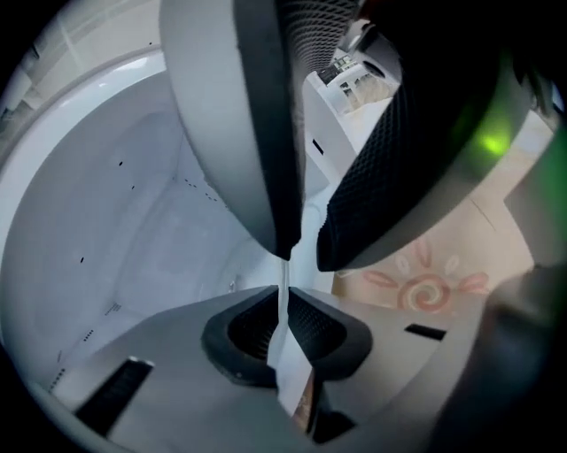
[request] When you look at this photo, can you tell me which of the two, the spot at pixel 237,269 or the spot at pixel 329,126, is positioned farther away from the camera that took it?
[reply] The spot at pixel 237,269
[request] How much distance separates the camera from the spot at pixel 172,289 in meters?
[reply] ~0.209 metres
[request] If I'm looking through this camera, how far away is the spot at pixel 341,170 in meters?
[reply] ~0.159 metres
[request] What's the camera depth reading for the spot at pixel 310,107 in meters?
[reply] ~0.109 metres
[request] quick check: the spot at pixel 344,143 or the spot at pixel 392,301 closer to cam?
[reply] The spot at pixel 392,301
[request] If you measured straight from the spot at pixel 344,143 to the spot at pixel 172,289 with a ruler, what would you get in meters?
[reply] ~0.383 metres
